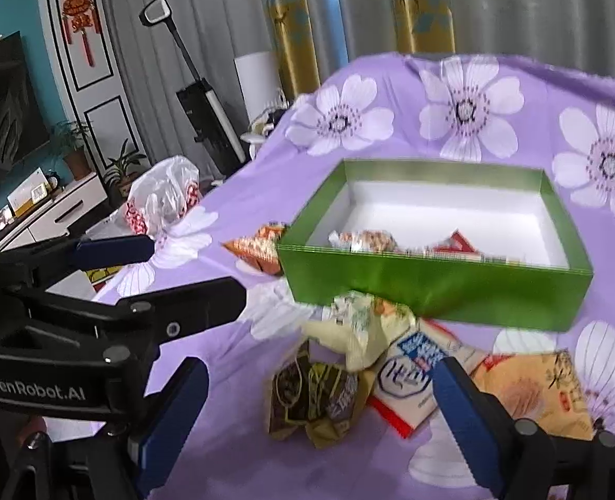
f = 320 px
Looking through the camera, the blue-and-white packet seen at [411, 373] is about 210 millimetres away.
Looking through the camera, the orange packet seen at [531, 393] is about 153 millimetres away.
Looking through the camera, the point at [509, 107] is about 460 millimetres away.
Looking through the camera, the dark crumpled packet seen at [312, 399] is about 183 millimetres away.
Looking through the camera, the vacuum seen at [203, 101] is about 1269 millimetres away.
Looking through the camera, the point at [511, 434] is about 61 millimetres away.
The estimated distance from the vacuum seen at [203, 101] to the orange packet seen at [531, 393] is 1480 millimetres.
